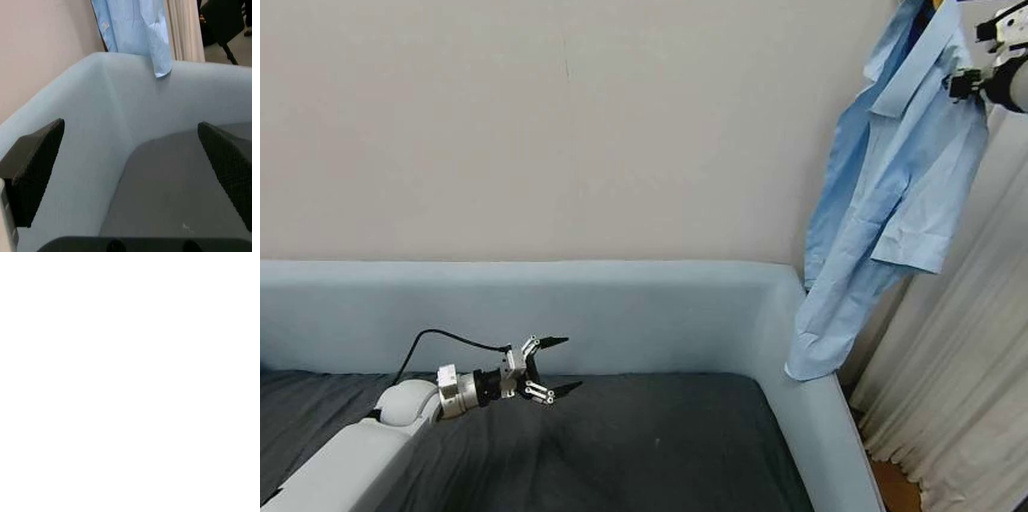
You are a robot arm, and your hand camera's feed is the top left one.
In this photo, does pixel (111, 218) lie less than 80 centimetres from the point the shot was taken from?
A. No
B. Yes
B.

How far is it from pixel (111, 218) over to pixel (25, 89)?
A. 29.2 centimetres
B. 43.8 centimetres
B.

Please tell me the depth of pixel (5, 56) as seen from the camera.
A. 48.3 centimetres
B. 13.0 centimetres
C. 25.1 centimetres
A.

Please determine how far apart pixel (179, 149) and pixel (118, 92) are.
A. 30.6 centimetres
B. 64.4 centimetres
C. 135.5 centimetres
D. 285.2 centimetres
A.

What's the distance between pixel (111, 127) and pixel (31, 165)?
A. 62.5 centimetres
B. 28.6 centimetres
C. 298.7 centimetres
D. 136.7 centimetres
A.

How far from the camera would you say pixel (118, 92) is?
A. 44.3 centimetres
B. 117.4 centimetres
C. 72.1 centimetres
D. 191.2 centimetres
C.

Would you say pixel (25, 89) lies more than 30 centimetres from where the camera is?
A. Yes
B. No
A.

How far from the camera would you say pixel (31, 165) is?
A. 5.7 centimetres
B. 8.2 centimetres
B.

